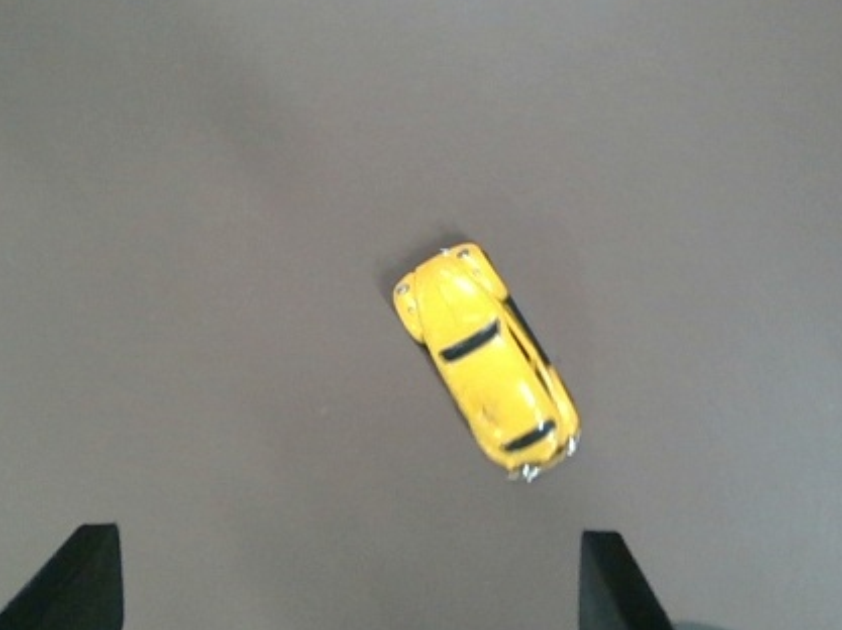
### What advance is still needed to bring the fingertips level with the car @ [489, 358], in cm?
Something like 16.2cm.

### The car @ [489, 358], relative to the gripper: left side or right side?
Confirmed: right.

